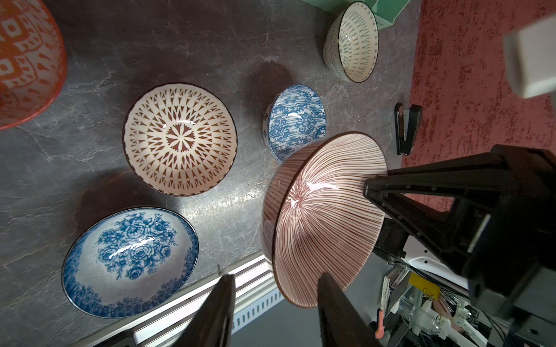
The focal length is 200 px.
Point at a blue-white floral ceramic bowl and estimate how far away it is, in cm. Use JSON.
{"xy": [130, 262], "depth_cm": 24.0}
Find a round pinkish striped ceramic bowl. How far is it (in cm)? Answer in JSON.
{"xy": [321, 222], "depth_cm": 15.1}
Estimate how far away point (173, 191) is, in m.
0.214
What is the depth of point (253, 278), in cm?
37.3
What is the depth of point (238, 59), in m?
0.282
